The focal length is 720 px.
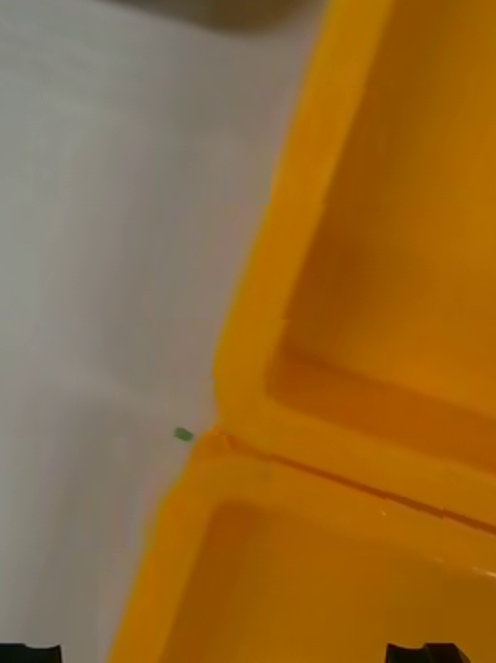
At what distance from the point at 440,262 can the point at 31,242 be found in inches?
6.20

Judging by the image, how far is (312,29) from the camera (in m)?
0.260

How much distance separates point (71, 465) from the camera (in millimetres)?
289

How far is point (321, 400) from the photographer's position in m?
0.240

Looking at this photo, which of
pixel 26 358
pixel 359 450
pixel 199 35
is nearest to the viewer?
pixel 359 450

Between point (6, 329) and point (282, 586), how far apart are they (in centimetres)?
15.4

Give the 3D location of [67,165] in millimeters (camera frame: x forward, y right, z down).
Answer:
(268, -69, -63)

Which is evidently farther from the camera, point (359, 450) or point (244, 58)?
point (244, 58)

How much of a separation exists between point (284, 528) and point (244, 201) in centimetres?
13.2

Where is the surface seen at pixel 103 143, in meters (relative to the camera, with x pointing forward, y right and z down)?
(0.267, -0.055, -0.071)

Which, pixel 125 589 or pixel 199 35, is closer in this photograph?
pixel 199 35

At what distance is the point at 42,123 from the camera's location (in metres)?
0.266

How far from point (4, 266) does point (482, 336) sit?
18.7 centimetres

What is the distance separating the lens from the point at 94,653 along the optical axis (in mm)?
303

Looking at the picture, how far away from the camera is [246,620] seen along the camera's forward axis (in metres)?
0.300

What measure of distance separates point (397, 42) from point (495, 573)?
185mm

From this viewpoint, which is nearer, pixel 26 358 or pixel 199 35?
pixel 199 35

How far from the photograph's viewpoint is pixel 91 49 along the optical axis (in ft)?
0.860

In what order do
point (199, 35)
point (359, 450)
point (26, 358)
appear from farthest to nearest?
point (26, 358)
point (199, 35)
point (359, 450)

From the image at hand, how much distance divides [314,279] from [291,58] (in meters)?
0.082

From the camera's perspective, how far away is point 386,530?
0.729 feet

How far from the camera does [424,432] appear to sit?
24.4 cm

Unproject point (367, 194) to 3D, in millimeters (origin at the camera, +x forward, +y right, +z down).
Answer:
(268, 45, -52)
